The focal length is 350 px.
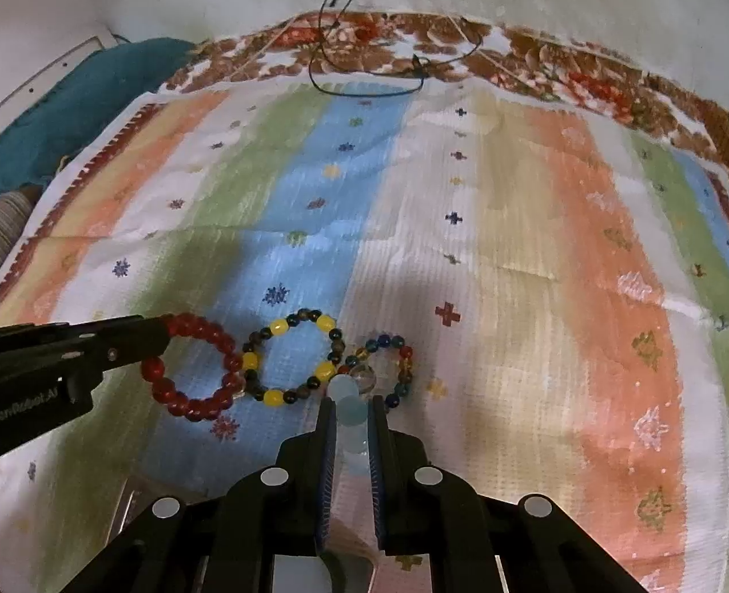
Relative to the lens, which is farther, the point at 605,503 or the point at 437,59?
the point at 437,59

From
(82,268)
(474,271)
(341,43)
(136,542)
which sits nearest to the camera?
(136,542)

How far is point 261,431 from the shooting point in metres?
0.219

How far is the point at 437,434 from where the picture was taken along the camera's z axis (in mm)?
206

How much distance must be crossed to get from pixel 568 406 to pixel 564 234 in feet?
0.573

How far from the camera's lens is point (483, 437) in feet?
0.667

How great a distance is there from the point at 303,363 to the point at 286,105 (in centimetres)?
43.8

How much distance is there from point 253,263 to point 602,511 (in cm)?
34.3

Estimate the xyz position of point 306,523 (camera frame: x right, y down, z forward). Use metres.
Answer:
(-0.012, 0.048, 0.063)

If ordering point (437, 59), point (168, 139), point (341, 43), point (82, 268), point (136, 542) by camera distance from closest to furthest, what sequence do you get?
point (136, 542)
point (82, 268)
point (168, 139)
point (437, 59)
point (341, 43)

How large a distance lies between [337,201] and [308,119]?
203 mm

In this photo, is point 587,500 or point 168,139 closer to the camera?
point 587,500

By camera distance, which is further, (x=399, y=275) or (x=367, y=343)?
(x=399, y=275)

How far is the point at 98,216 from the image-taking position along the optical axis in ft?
1.264

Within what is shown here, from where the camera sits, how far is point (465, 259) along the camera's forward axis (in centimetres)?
28.8

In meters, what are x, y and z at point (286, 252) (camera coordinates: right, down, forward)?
(-0.069, -0.040, 0.307)

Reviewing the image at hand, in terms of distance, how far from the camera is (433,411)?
215 mm

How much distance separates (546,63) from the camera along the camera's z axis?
0.532m

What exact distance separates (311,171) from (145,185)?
24.8 cm

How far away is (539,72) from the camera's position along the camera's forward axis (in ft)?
1.724

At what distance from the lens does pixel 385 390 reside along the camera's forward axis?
228 millimetres

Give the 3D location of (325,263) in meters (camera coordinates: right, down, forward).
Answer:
(-0.033, -0.028, 0.297)

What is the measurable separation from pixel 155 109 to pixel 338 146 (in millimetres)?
511
